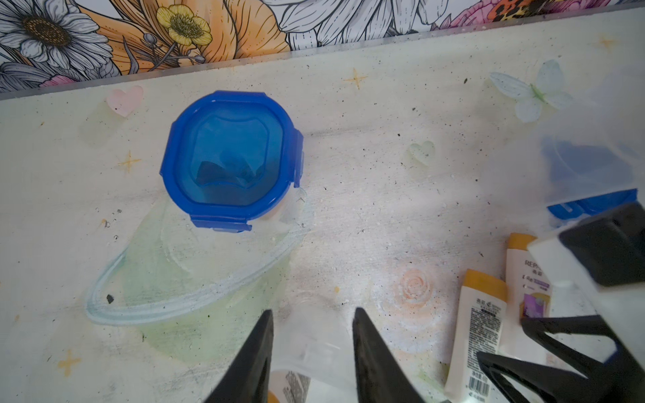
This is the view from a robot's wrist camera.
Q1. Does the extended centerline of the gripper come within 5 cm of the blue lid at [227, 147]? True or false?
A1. False

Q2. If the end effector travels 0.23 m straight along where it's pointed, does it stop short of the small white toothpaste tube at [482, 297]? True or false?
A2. False

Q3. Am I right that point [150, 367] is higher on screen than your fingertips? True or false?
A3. False

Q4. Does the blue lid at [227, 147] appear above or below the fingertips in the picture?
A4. Above

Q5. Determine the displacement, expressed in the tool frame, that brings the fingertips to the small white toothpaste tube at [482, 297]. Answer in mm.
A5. Right: 169 mm, down: 102 mm, forward: 98 mm

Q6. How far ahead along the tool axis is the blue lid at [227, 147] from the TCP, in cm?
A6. 7.9 cm

